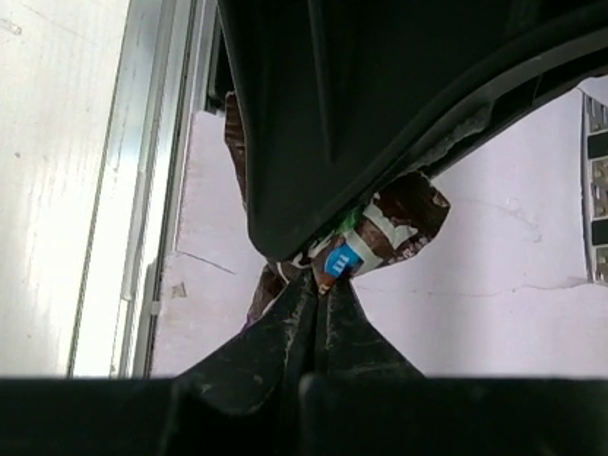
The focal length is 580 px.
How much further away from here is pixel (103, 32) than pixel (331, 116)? About 21.8 centimeters
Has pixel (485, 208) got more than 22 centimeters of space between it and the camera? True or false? True
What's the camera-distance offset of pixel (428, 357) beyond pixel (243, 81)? About 33.1 centimeters
